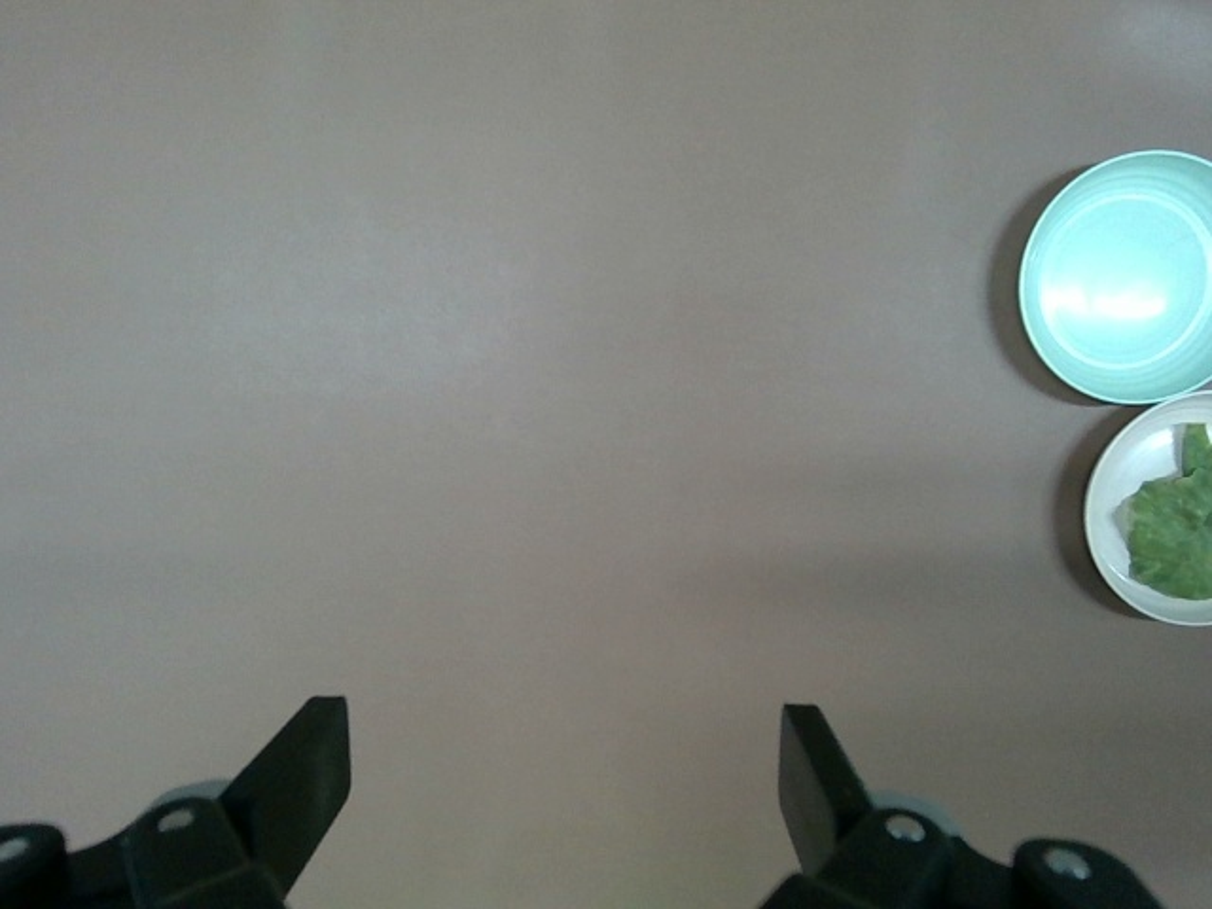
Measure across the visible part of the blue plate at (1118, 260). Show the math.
True size ≈ 19.3 cm
Edge pixels: (1115, 160), (1115, 400)
Size in pixels = 400 - 160 = 240 px
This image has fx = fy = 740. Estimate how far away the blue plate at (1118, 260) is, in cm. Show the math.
Depth = focal length · true size / size in pixels = 740 · 19.3 / 240 = 59.5 cm
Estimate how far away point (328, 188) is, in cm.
61.0
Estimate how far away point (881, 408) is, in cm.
62.1
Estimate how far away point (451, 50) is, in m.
0.596
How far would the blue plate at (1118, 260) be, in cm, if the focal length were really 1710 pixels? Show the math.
Depth = focal length · true size / size in pixels = 1710 · 19.3 / 240 = 137.5 cm
